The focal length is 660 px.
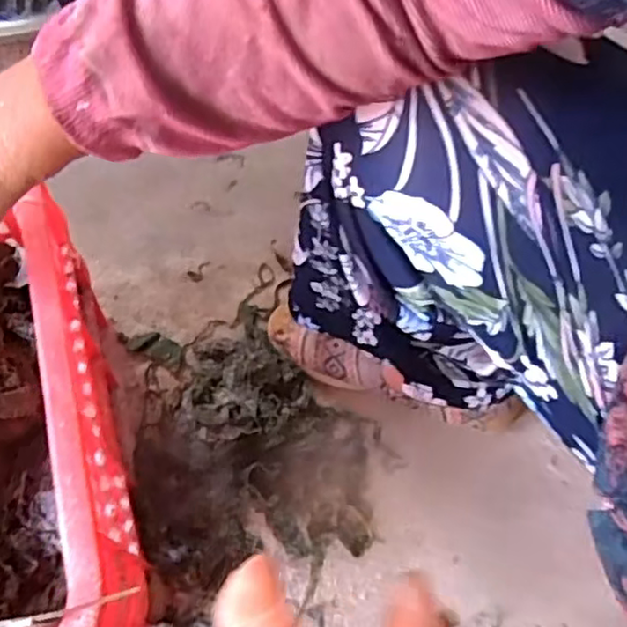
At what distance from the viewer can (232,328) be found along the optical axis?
674 mm

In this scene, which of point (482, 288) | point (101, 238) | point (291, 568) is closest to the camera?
point (482, 288)

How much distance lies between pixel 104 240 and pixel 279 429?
0.936 feet

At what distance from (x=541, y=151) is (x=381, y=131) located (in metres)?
0.071

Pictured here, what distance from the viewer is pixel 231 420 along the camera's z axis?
60.7 cm

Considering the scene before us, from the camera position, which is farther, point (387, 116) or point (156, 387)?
point (156, 387)

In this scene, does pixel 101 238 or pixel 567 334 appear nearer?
pixel 567 334

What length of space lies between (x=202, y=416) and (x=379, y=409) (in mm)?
169

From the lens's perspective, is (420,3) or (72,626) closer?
(420,3)

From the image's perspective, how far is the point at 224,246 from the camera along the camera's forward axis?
2.364 ft

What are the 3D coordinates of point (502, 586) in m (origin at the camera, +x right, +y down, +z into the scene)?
(0.153, 0.226, 0.606)

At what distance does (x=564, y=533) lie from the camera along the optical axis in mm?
632

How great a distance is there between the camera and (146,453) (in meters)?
0.608

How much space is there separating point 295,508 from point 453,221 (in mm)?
362

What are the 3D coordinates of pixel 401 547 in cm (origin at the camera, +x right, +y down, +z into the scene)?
(7.1, 19.9, 60.6)

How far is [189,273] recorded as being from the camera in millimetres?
698

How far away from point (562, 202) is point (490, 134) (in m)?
0.048

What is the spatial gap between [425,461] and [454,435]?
38 mm

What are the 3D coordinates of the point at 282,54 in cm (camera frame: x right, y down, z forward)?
(-1.2, -10.1, 24.7)

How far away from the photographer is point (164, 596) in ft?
1.827

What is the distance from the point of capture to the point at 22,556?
20.52 inches

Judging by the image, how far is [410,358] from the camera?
0.533m

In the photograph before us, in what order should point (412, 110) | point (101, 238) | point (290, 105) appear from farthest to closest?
point (101, 238) → point (412, 110) → point (290, 105)
